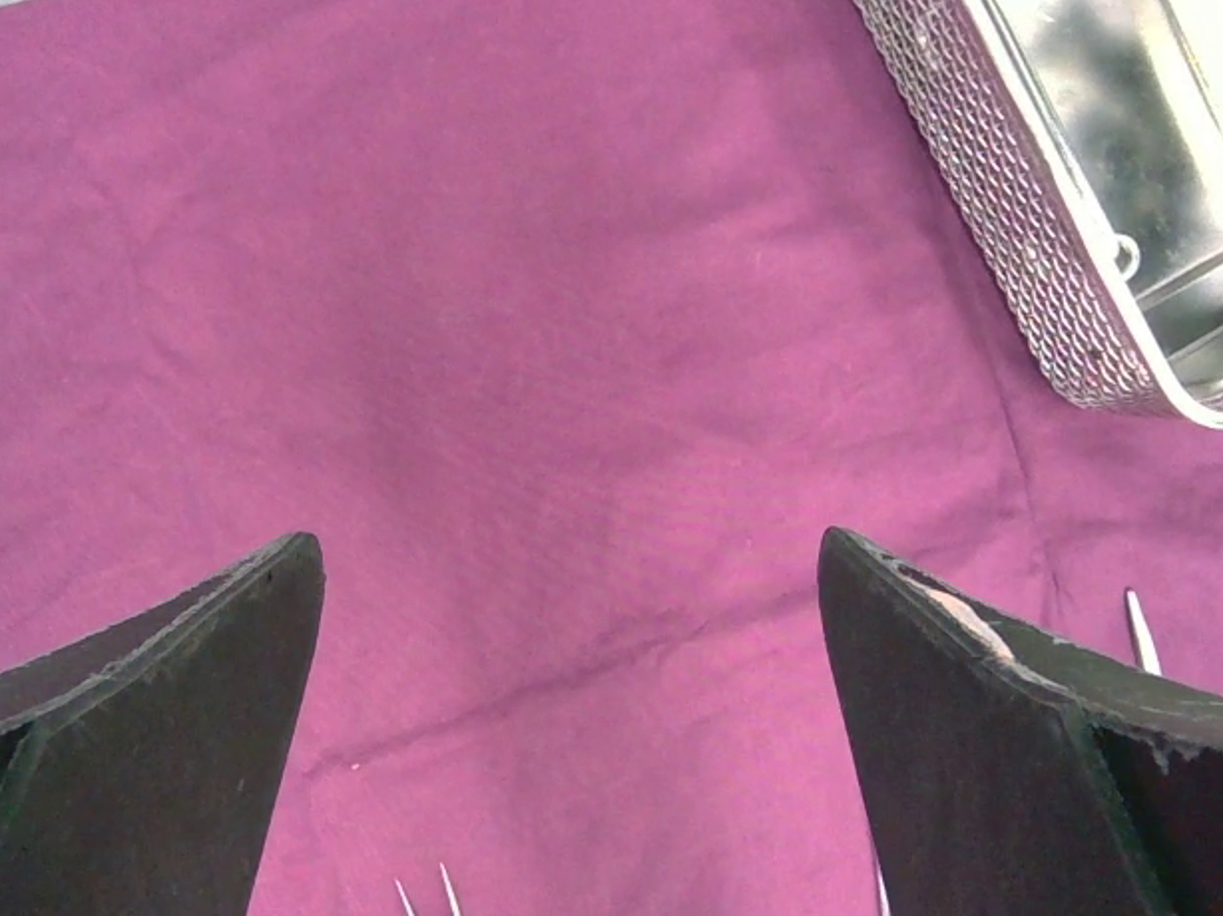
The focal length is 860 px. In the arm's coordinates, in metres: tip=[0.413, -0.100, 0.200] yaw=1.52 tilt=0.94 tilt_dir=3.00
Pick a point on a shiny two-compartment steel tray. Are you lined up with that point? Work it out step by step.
Shiny two-compartment steel tray: at (1158, 100)
Where the gripper would land, going straight down: (511, 515)
Gap right in the image ≈ 0.278 m
Gap up in the image ≈ 0.174 m
Image right, in the arm's axes = (cos(yaw), sin(yaw)) = (cos(1.52), sin(1.52)) = (0.051, 0.999)
Image up, in the arm's axes = (-sin(yaw), cos(yaw)) = (-0.999, 0.051)
Move = gap right × image right + gap up × image up = 0.278 × (0.051, 0.999) + 0.174 × (-0.999, 0.051) = (-0.160, 0.287) m
Goal = tip + move = (0.413, -0.100) + (-0.160, 0.287) = (0.253, 0.187) m
Distance to move = √((-0.160)² + 0.287²) = 0.329 m
Lined up (within 0.02 m)? 0.329 ≥ 0.02, so no
